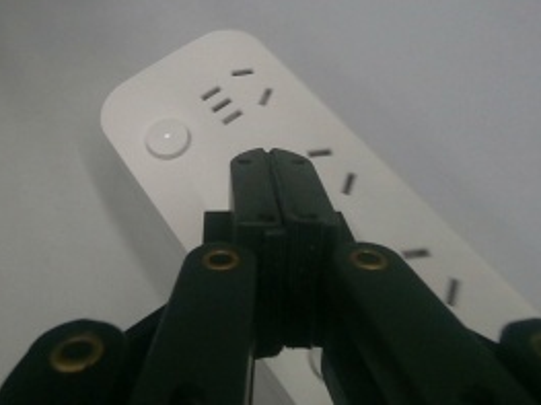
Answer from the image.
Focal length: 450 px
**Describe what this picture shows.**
A dark gripper with its jaws closed is held over a white power strip lying on a plain, pale grey surface.

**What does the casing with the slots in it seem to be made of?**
It seems to be made of smooth, hard plastic.

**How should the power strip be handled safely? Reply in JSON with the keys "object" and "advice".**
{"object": "power strip", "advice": "Unplug it before moving it, grip it by the sides of its casing, and keep metal tips out of the slots."}

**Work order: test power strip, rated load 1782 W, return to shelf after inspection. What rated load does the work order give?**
The work order gives a rated load of 1782 W.

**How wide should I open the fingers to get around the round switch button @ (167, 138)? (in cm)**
1.5

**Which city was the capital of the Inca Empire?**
Cusco was the capital of the Inca Empire.

